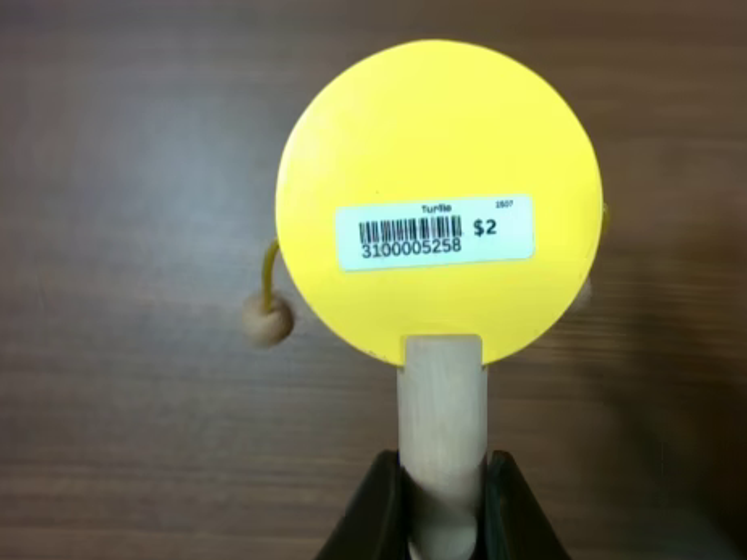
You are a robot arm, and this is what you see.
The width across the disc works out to 53 mm.
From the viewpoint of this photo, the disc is 85 mm away.
